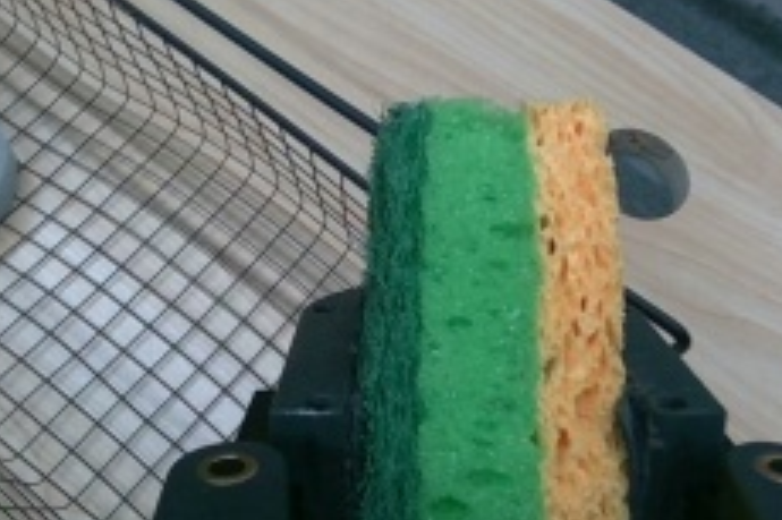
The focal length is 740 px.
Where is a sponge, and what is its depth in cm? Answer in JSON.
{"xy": [491, 497], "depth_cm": 7.0}
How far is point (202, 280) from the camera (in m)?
0.29
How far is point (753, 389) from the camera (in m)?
0.31
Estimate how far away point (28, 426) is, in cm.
26.5
